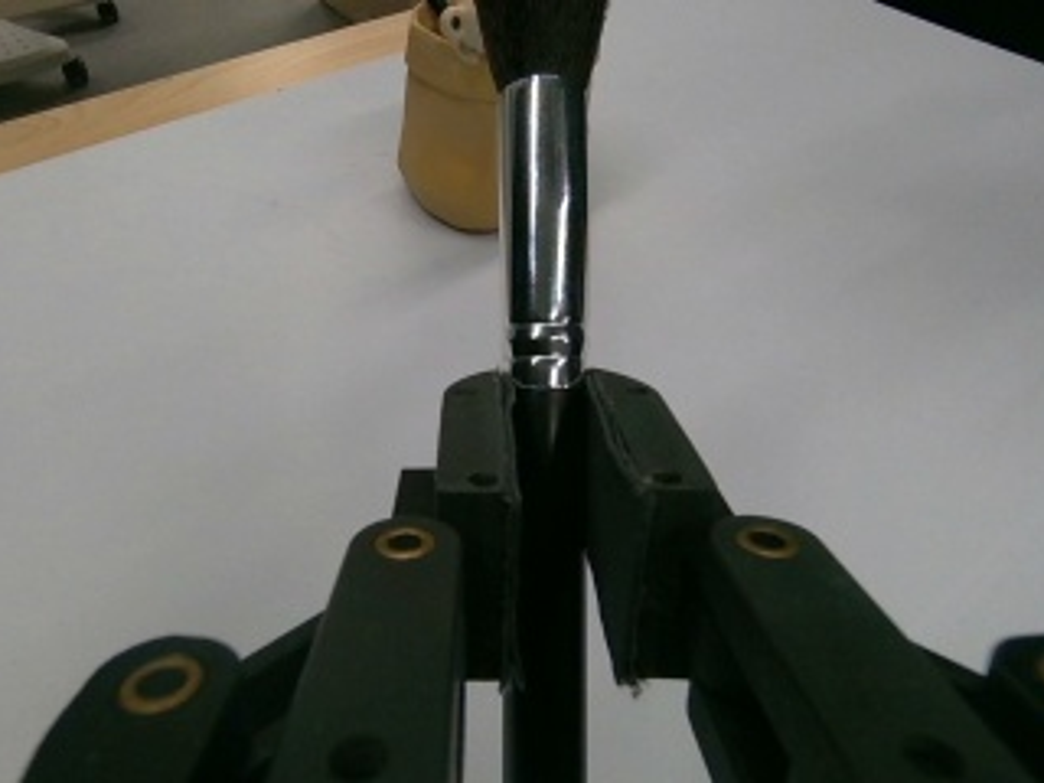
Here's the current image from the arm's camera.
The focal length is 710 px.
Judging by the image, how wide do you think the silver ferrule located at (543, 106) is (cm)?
~1.0 cm
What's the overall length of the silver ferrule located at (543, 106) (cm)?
~3.9 cm
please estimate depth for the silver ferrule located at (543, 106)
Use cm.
~8.9 cm
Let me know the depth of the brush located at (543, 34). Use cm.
~8.8 cm
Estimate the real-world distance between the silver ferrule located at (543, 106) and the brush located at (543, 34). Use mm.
~9 mm
